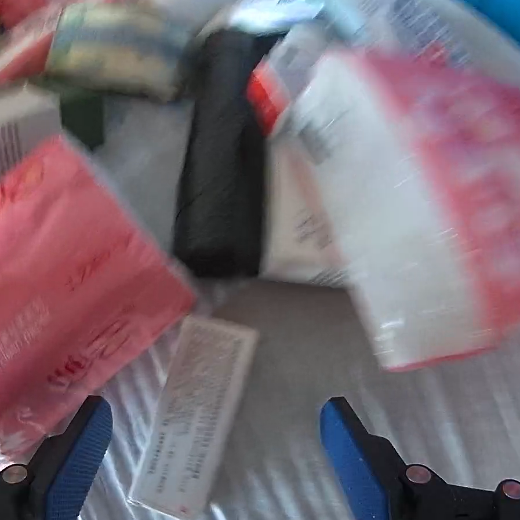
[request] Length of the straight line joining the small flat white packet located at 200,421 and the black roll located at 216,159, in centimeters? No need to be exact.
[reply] About 10 cm, straight-line.
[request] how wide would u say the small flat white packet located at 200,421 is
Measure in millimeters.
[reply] It's about 29 mm across.
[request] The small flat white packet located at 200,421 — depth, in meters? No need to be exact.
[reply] Looks like 0.13 m.
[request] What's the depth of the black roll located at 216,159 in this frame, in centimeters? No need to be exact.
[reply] It's roughly 13 cm from the lens.
